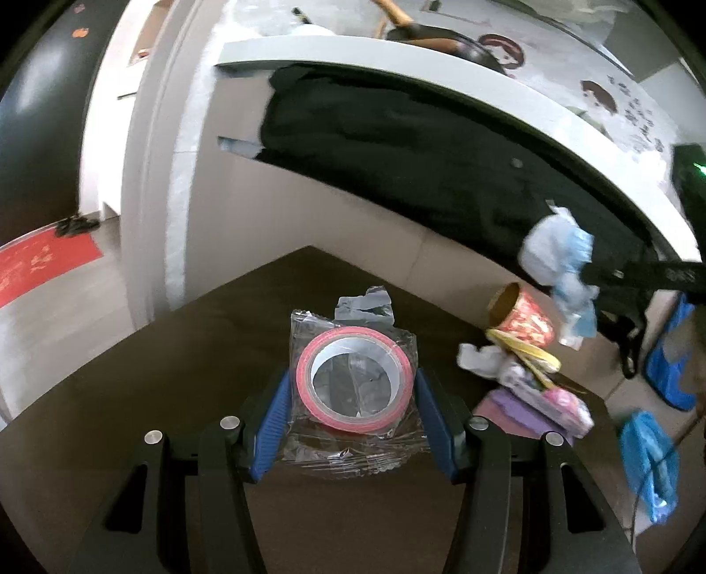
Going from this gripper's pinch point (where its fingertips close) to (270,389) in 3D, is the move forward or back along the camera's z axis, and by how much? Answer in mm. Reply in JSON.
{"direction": "back", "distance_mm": 40}

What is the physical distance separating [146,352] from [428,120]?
0.384 metres

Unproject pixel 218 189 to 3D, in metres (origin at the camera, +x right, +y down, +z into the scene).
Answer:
(-0.269, -0.216, 0.460)

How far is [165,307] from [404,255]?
23.42 inches

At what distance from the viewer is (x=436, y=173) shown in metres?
0.300

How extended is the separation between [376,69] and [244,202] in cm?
31.9

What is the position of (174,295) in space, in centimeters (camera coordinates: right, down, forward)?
(-46.1, -0.8, 59.0)

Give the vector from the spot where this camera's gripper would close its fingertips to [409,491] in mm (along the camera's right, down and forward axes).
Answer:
(36, 90, 10)

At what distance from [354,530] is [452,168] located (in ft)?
1.184

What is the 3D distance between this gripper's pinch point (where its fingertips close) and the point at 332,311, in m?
0.154

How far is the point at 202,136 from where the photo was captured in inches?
16.90

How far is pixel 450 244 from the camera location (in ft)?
1.125

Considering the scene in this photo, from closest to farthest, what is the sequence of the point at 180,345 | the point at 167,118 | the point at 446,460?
the point at 446,460, the point at 180,345, the point at 167,118

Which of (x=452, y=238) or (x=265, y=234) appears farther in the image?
(x=265, y=234)

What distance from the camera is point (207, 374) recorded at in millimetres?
166

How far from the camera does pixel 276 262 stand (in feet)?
1.081

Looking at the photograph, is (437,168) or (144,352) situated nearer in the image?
(144,352)

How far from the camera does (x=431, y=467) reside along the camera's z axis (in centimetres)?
16.0

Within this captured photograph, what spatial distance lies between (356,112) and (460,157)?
15.2cm

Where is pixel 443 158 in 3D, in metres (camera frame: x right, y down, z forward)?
(0.110, -0.172, 0.291)

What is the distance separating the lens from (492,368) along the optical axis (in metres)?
0.234

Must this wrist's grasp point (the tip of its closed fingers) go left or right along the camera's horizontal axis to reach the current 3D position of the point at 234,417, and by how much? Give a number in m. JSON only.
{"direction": "left", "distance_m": 0.037}

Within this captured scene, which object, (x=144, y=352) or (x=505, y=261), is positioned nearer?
(x=144, y=352)

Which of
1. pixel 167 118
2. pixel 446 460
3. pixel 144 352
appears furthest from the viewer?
pixel 167 118

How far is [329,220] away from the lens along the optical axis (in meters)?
0.398

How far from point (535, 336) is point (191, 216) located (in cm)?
68.0

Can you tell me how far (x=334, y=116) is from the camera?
0.318 metres
